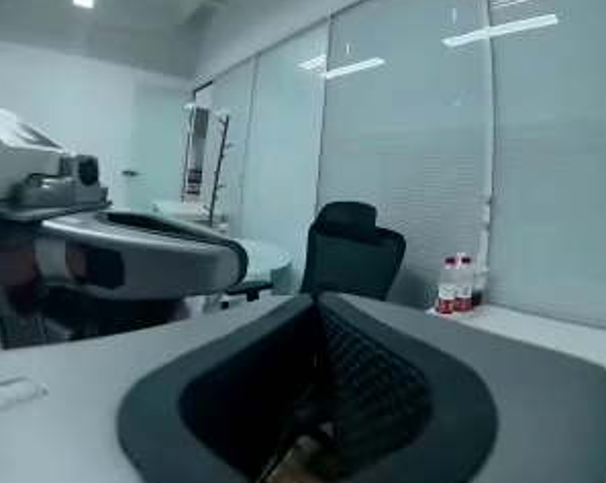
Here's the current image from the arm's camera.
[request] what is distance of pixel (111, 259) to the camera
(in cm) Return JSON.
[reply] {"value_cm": 13}
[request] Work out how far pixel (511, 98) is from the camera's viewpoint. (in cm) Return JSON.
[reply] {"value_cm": 91}
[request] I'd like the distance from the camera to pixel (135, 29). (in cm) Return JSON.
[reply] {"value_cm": 315}
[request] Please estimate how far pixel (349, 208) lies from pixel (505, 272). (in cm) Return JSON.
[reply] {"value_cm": 67}
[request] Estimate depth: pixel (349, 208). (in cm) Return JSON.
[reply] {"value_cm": 133}
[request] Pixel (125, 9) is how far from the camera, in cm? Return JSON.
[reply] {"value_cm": 296}
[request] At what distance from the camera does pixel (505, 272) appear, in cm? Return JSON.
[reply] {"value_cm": 104}
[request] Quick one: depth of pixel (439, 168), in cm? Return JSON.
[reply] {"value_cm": 120}
